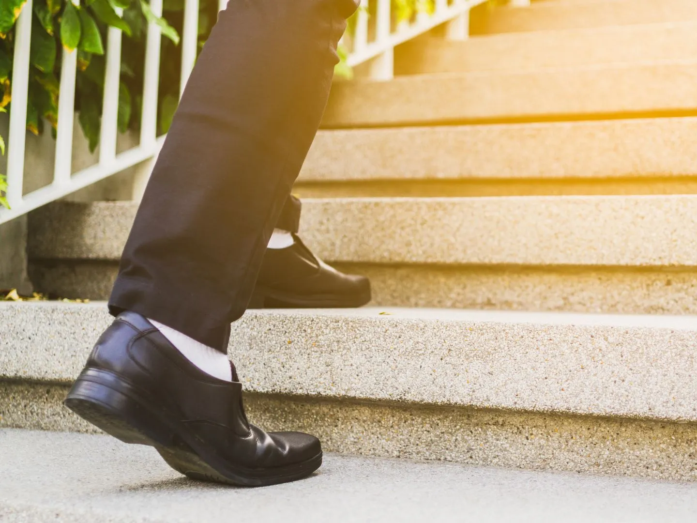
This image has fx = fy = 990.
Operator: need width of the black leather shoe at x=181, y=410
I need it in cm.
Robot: about 9.7 cm
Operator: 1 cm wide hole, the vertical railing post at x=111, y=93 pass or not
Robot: no
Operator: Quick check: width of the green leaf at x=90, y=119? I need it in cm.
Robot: about 4.1 cm
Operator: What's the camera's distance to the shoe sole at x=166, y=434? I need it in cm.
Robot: about 103.5 cm
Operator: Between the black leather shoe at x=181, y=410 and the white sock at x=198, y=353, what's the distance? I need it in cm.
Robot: about 6.3 cm
